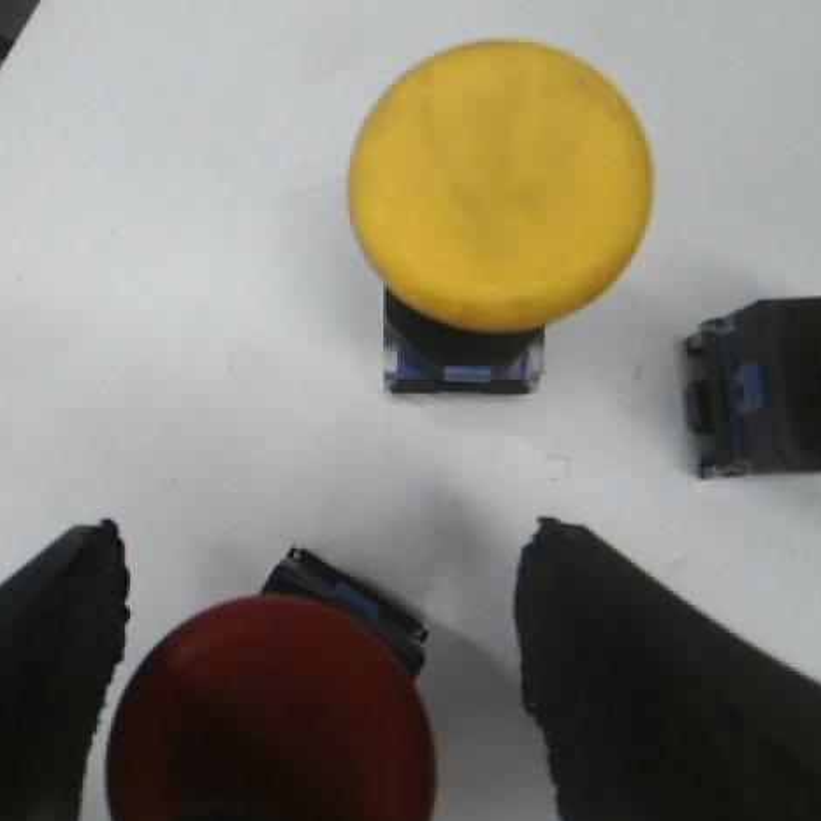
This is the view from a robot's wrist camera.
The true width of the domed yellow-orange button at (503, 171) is 4 centimetres.
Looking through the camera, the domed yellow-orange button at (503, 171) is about 11 centimetres away.
